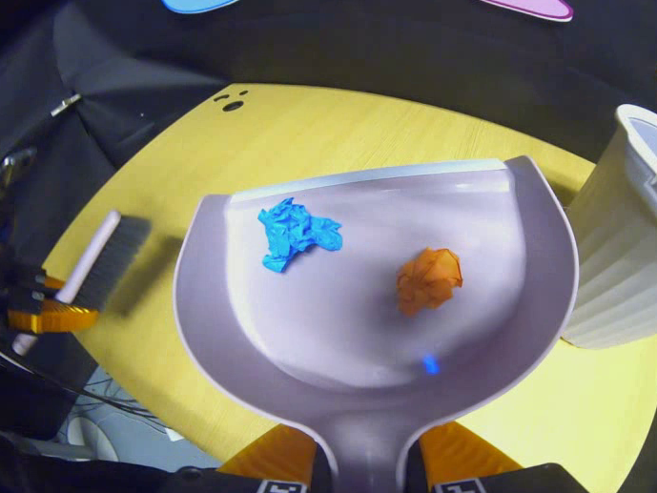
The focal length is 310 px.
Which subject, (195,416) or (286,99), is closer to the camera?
(195,416)

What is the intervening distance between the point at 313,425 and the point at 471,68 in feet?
1.77

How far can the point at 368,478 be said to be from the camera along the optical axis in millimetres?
76

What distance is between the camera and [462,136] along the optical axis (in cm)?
44.4

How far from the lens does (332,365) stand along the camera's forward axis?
0.15 metres

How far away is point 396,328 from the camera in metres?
0.15

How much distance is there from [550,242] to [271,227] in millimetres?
158

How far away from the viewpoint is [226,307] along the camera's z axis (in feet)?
0.55

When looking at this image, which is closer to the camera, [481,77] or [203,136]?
[481,77]

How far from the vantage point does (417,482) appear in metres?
0.06

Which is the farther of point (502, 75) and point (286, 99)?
point (286, 99)

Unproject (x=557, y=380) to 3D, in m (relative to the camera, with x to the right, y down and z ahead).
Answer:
(0.225, 0.148, 0.212)

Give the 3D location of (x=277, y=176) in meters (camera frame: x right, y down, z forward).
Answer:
(-0.078, -0.118, 0.441)

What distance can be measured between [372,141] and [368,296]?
1.224 ft

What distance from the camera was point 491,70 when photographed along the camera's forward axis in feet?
1.16

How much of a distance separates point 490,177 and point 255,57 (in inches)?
24.81

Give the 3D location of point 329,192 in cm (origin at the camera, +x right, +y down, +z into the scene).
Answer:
(0.0, -3.7, 17.9)

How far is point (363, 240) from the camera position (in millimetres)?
174

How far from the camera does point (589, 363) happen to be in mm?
209

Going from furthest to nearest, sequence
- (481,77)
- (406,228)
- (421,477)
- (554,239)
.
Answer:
(481,77), (406,228), (554,239), (421,477)

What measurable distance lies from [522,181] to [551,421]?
259 millimetres

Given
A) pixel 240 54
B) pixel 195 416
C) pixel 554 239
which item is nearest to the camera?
pixel 554 239

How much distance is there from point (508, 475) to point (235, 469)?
0.293 feet
